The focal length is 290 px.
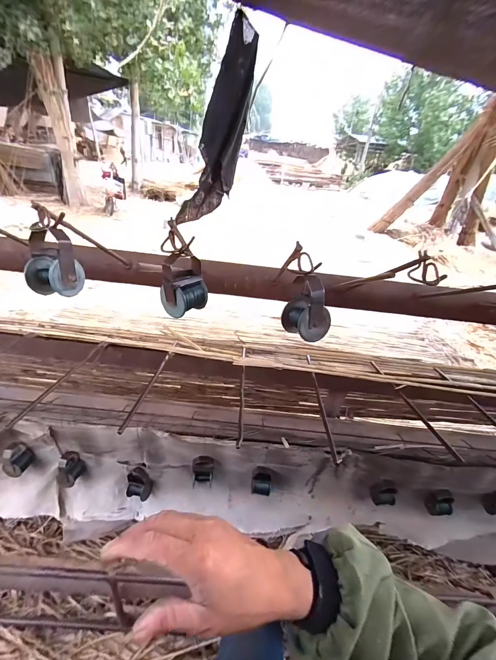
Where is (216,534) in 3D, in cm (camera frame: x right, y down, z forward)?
(-2.7, 17.2, 24.7)

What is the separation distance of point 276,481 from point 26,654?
854mm

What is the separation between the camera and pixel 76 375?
2.844 feet

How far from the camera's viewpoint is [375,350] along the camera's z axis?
2585mm

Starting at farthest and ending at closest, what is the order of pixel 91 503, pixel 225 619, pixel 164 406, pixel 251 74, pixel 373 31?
pixel 251 74 → pixel 373 31 → pixel 91 503 → pixel 164 406 → pixel 225 619

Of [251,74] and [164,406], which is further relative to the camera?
[251,74]

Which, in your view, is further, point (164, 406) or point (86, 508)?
point (86, 508)

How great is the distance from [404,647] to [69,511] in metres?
0.800

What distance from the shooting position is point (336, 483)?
29.41 inches

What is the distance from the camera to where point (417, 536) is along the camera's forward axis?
82.3 cm

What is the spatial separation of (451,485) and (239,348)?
77.2 centimetres

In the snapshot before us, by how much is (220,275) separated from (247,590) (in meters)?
0.507

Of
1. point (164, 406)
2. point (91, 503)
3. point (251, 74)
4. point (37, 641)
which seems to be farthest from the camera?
point (251, 74)

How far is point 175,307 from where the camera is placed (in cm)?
36.8

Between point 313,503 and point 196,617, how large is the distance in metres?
0.658

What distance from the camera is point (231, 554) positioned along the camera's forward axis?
239 mm

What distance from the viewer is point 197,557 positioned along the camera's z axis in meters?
0.221

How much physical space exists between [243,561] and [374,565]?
0.393 feet

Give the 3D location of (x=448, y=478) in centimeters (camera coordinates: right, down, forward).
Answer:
(58.9, 43.8, 86.6)

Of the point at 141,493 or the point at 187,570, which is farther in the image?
the point at 141,493

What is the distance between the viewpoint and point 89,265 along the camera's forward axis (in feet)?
1.952

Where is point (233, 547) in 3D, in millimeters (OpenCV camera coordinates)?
(-12, 181, 244)

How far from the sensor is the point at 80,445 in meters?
0.687
